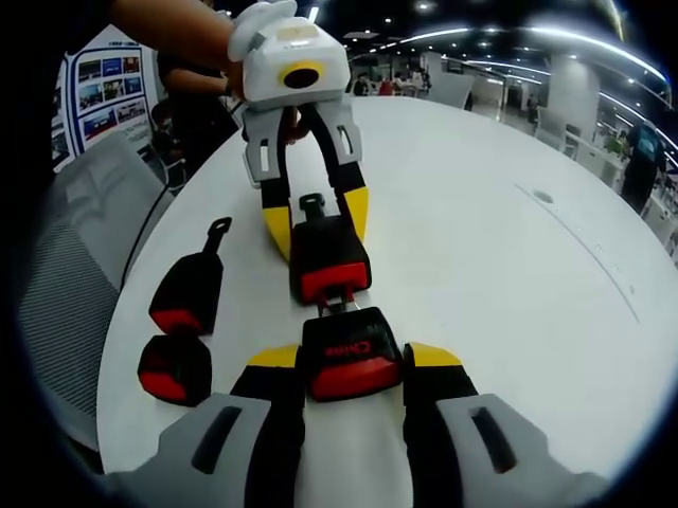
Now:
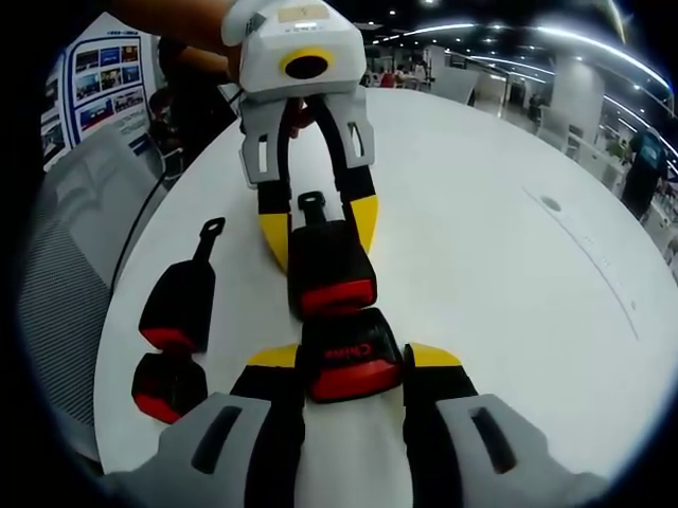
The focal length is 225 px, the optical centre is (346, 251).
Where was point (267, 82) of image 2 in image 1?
[269, 91]
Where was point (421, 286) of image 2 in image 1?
[414, 273]
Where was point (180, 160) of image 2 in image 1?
[183, 171]
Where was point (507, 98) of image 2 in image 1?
[505, 102]
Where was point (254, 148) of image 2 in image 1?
[257, 151]
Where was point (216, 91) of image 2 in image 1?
[217, 102]
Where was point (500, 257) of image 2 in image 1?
[492, 247]
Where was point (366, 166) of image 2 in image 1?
[355, 162]
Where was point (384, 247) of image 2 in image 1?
[379, 239]
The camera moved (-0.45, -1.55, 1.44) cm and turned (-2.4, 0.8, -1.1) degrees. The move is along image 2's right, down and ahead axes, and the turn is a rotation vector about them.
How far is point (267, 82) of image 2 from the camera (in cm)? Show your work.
Same point in image 1: (269, 91)
Lens distortion: too large to triangulate
Depth ≈ 9.6 cm
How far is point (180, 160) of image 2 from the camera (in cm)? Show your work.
Same point in image 1: (183, 171)
Lens distortion: too large to triangulate
Depth ≈ 146.9 cm
